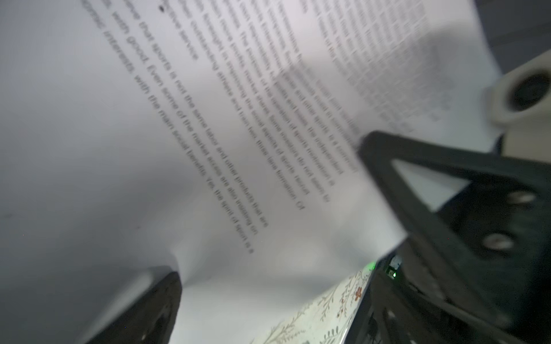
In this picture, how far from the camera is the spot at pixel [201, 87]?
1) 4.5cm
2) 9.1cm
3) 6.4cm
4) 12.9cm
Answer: 2)
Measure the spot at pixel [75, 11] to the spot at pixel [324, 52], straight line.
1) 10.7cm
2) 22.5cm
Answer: 1)
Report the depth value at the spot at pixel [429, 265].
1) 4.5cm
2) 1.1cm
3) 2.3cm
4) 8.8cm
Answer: 4)
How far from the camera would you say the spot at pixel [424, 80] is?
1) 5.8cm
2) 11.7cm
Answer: 2)
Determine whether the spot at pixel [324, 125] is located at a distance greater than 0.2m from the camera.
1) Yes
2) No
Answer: 2)
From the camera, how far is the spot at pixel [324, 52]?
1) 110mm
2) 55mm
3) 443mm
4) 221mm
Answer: 1)
